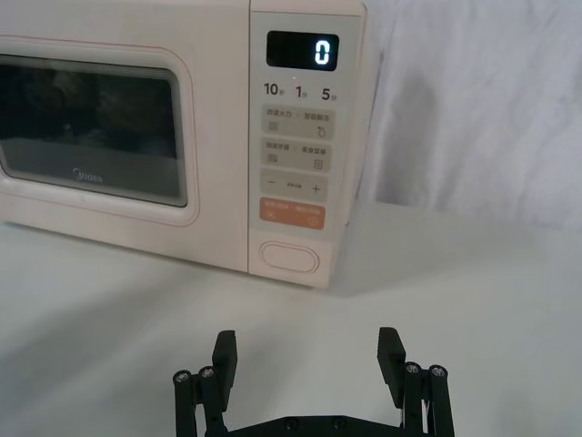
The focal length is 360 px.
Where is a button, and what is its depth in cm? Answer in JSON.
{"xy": [289, 258], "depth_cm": 33.7}
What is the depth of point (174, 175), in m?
0.335
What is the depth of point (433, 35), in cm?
52.7
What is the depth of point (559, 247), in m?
0.470
